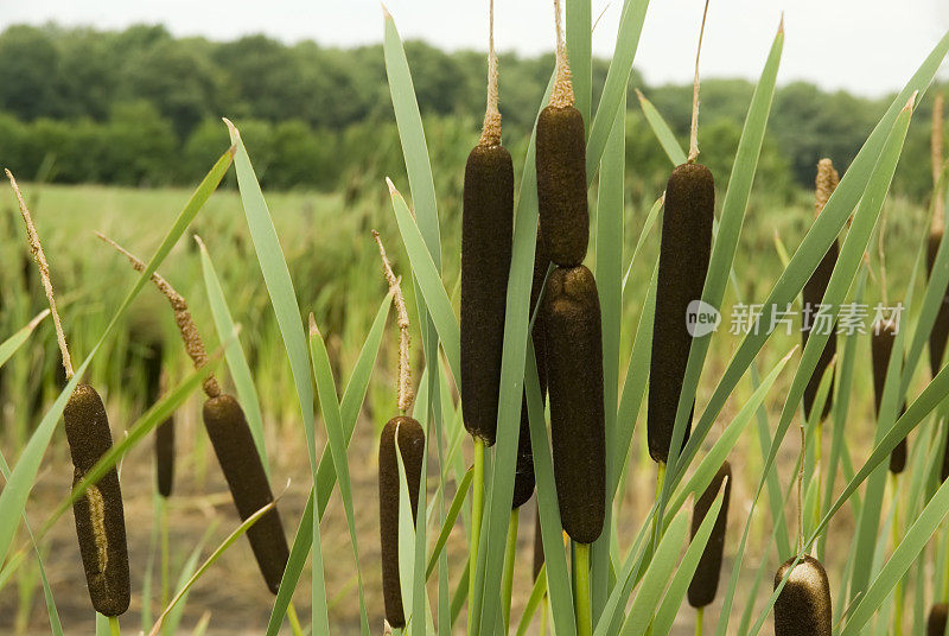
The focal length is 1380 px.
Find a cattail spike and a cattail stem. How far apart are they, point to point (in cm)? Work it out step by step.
Cattail spike: pixel (42, 274), depth ≈ 87.8 cm
Cattail stem: pixel (403, 332), depth ≈ 93.5 cm
Difference in the image plane ≈ 23.0 cm
Depth difference = 93.5 - 87.8 = 5.7 cm
Distance = √(difference in the image plane² + depth difference²) = √(23.0² + 5.7²) = 23.7 cm
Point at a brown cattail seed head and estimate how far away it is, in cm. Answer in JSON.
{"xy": [485, 284], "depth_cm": 86.7}
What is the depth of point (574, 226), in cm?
83.2
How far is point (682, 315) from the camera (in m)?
0.892
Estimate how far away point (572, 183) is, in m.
0.833
